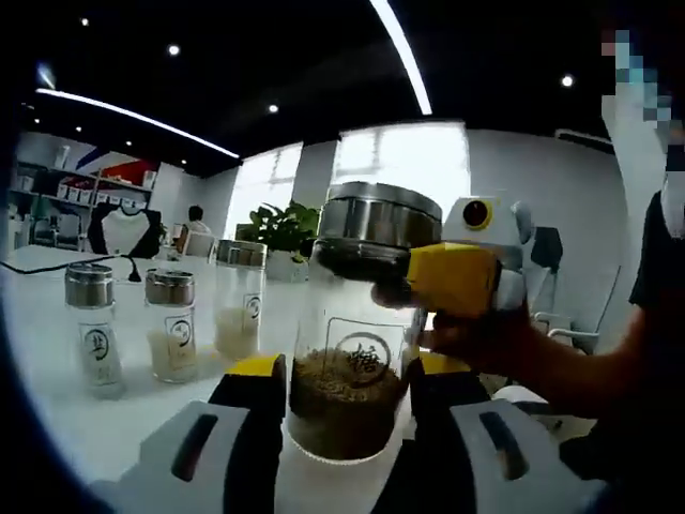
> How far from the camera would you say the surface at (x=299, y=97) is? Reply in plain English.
The z-distance from the camera to the surface at (x=299, y=97) is 7.9 ft.
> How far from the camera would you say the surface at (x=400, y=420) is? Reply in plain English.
The z-distance from the camera to the surface at (x=400, y=420) is 0.4 ft.
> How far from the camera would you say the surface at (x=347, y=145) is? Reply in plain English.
The z-distance from the camera to the surface at (x=347, y=145) is 9.2 ft.
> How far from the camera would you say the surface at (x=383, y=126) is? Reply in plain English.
The z-distance from the camera to the surface at (x=383, y=126) is 8.5 ft.
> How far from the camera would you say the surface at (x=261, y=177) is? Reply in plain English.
The z-distance from the camera to the surface at (x=261, y=177) is 11.6 ft.
